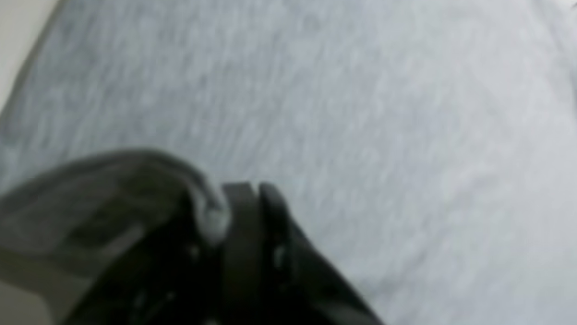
**I need the depth offset of the spot at x=486, y=141 relative to the spot at x=8, y=322, please. A rough figure will do. Use a full sentence.**
Taking the spot at x=8, y=322 as the reference, the spot at x=486, y=141 is farther away by 25 centimetres.

**What is the distance between the camera and the spot at x=423, y=23? A rough figure will do. Use a full sentence.**
The z-distance from the camera to the spot at x=423, y=23 is 34 centimetres.

**Guess how far the spot at x=256, y=107 is from the lens. A rough figure will do. Use a full sentence.**
The estimated depth of the spot at x=256, y=107 from the camera is 24 centimetres.

**From where the camera stands, is the spot at x=52, y=56 or the spot at x=316, y=151 closer? Use a full sentence.**
Of the spot at x=52, y=56 and the spot at x=316, y=151, nearest the camera position is the spot at x=52, y=56.

**In this photo, does the spot at x=306, y=86 lie less than 40 centimetres from the point the shot was taken from?**
yes

**Could you work out the distance between the spot at x=423, y=23 and the spot at x=256, y=107? A rough figure will do. Use a full sentence.**
The spot at x=256, y=107 lies at a distance from the spot at x=423, y=23 of about 16 centimetres.

**Estimate how far the spot at x=306, y=86 lies from the spot at x=486, y=141 in the physical scene. A rough figure will do. Use a full sentence.**
The direct distance between the spot at x=486, y=141 and the spot at x=306, y=86 works out to 19 centimetres.

